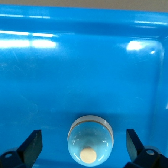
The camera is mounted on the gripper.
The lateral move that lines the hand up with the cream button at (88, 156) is 5 mm to the right.
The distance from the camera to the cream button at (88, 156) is 166 mm.
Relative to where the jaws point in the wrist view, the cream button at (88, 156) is 30 mm down.
